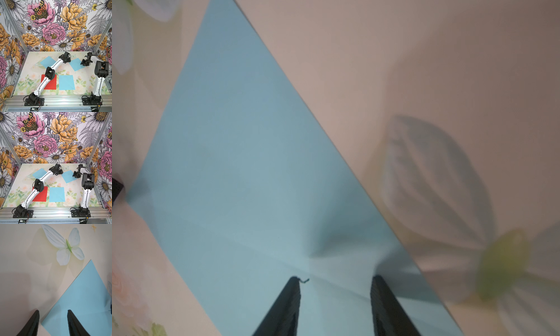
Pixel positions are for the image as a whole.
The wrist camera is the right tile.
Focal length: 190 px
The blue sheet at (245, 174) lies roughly 7.7 centimeters from the fingertips.
